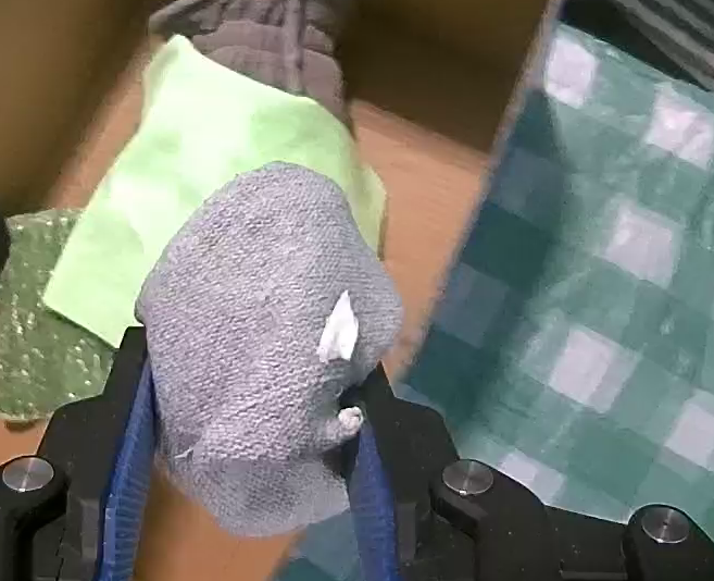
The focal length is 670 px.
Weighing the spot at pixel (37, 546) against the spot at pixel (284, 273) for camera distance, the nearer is the spot at pixel (37, 546).
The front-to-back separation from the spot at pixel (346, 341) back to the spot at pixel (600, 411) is 7.1 in.
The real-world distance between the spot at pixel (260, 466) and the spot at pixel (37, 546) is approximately 1.4 in.
